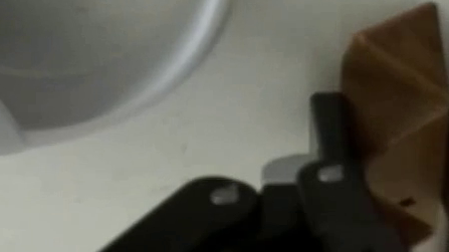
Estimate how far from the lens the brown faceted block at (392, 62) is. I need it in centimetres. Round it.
15 centimetres
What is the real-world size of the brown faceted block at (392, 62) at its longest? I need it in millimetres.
49 millimetres
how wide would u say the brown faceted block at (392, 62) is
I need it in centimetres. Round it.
2 centimetres
